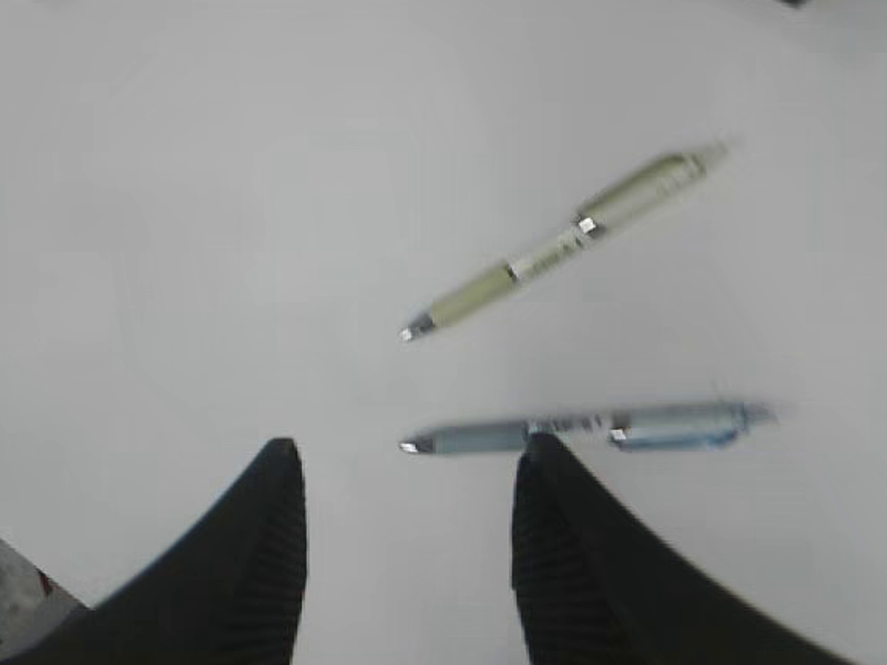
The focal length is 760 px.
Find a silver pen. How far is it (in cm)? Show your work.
Location: (713, 424)
Edge pixels: (400, 442), (763, 421)
Size in the image = sqrt((763 - 400)^2 + (442 - 421)^2) = 364 px
True size ≈ 14.8 cm
Distance from the camera = focal length * true size / size in the image = 760 * 14.8 / 364 = 30.9 cm
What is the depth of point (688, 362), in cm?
30.9
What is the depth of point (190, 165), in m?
0.363
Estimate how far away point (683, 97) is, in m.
0.308
